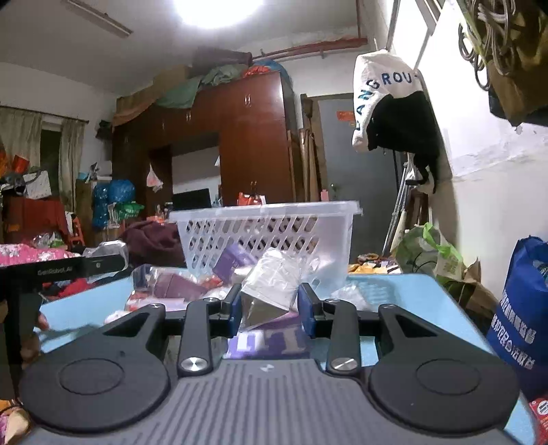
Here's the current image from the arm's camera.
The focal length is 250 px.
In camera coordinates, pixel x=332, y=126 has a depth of 2572 mm.
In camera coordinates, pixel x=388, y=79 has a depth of 1116 mm.
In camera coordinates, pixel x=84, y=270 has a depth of 185 mm.
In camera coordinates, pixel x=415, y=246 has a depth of 843 mm.
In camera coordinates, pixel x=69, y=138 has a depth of 2747 mm.
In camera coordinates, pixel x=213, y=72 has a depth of 2572 mm.
